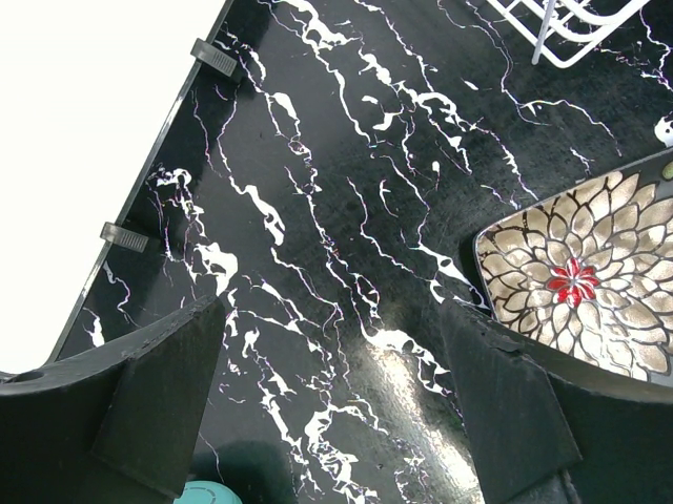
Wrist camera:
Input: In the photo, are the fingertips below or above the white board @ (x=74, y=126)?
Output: below
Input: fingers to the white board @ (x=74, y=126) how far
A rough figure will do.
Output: 0.25 meters
